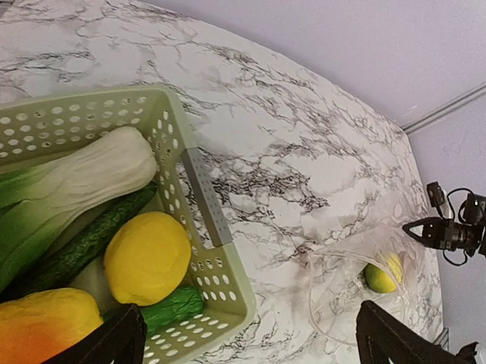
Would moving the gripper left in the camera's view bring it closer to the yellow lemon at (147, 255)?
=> Yes
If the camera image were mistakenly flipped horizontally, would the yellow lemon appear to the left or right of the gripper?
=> Right
